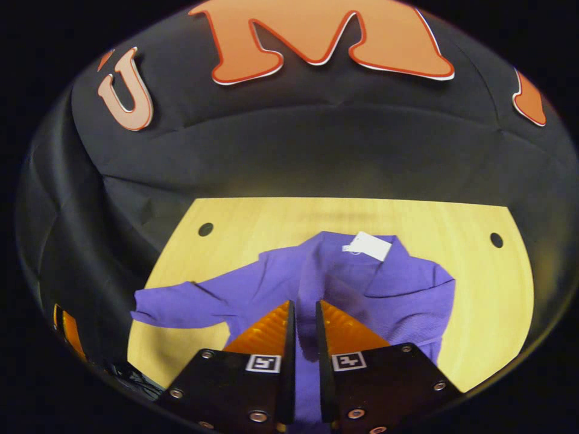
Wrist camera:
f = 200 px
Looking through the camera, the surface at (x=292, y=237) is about 46.0 cm away.
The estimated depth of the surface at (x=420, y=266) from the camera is 32.3 cm.
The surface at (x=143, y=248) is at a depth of 70.4 cm.
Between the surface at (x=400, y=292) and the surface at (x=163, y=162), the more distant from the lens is the surface at (x=163, y=162).
